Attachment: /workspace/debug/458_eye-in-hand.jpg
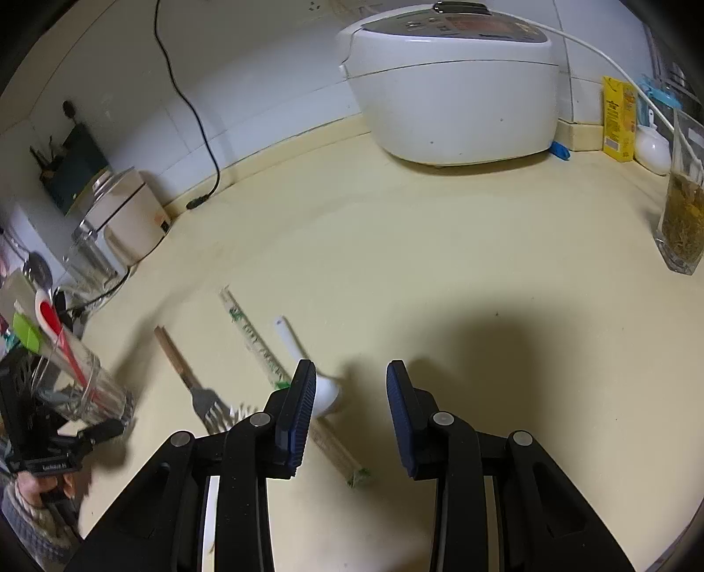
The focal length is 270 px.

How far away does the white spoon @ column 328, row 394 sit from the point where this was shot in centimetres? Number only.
14.6
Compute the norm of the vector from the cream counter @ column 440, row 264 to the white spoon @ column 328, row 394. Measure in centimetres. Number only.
12.0
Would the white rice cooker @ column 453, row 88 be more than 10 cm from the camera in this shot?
yep
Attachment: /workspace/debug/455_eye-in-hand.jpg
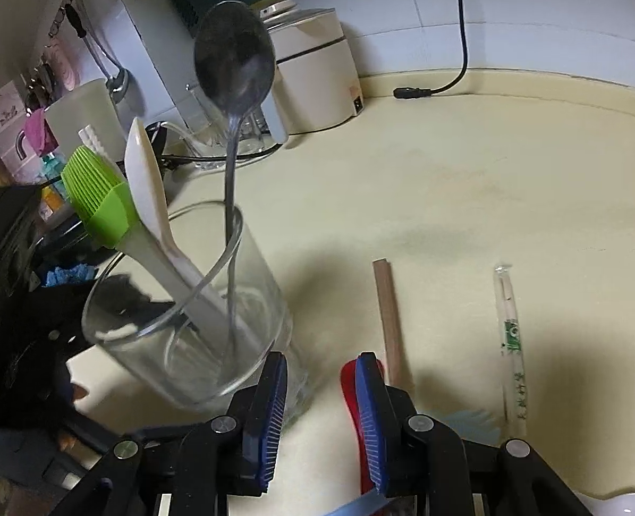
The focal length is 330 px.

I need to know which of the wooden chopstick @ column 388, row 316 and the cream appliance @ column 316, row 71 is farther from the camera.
cream appliance
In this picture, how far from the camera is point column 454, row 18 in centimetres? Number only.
37.4
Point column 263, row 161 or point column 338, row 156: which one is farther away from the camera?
point column 263, row 161
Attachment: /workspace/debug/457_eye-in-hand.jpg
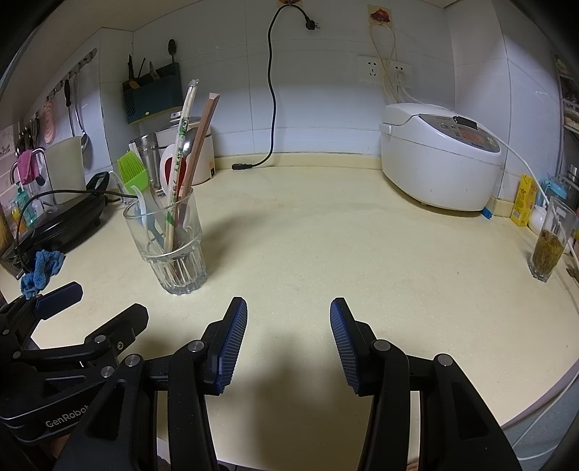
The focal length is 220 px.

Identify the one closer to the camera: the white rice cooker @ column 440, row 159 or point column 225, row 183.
white rice cooker @ column 440, row 159
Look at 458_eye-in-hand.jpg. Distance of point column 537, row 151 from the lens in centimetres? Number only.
21.4
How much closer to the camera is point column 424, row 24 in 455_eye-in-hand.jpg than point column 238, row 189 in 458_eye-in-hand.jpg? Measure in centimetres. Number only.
9.1
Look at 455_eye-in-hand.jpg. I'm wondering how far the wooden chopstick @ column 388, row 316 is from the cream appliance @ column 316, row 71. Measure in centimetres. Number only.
38.3
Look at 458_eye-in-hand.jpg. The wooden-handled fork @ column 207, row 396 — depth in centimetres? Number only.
18.1
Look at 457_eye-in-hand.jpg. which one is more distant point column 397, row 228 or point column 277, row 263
point column 397, row 228
